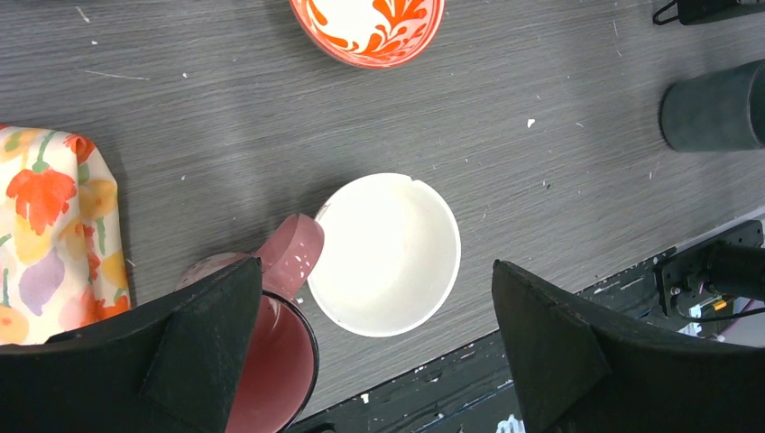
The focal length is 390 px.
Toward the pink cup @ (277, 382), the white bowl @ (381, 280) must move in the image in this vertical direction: down.
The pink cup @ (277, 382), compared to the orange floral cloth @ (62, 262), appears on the right side in the image.
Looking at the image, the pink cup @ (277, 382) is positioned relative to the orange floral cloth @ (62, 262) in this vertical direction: down.
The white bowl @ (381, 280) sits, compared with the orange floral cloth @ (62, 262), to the right in the photo.
